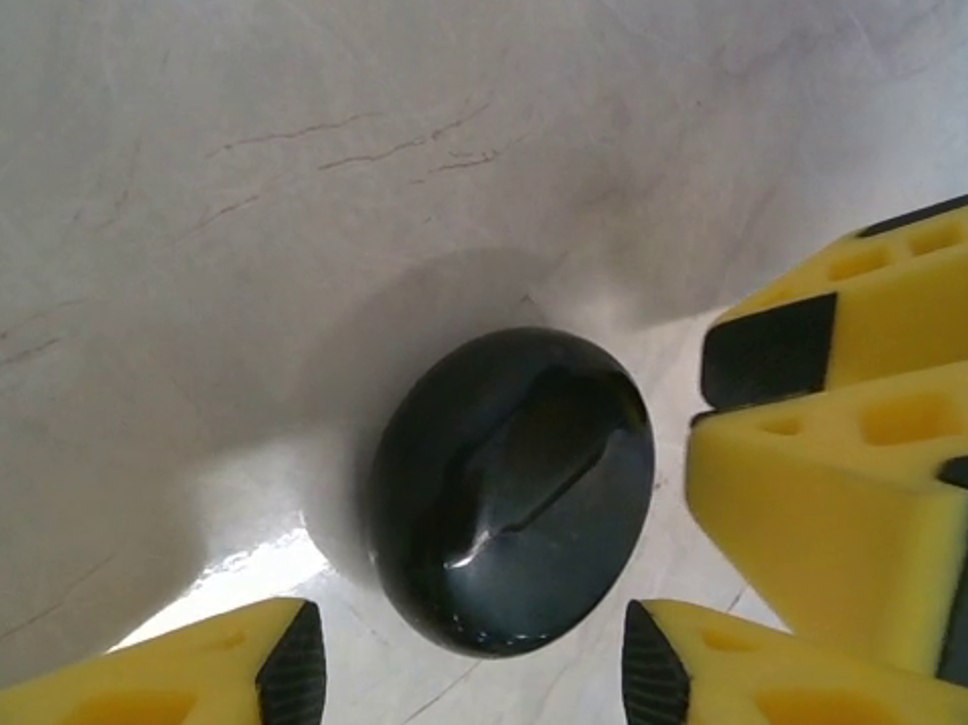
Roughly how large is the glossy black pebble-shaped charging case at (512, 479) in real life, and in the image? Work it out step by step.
Real size ≈ 4.6 cm
Edges: (512, 329), (512, 655)
Size in pixels = 655 - 329 = 326 px
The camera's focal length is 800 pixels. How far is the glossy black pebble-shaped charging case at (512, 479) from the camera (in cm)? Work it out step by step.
Depth = focal length × real size / size in pixels = 800 × 4.6 / 326 = 11.3 cm
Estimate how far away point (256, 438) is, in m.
0.10
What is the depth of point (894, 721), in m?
0.06
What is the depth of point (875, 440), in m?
0.10
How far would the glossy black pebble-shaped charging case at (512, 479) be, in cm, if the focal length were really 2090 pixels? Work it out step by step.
Depth = focal length × real size / size in pixels = 2090 × 4.6 / 326 = 29.5 cm
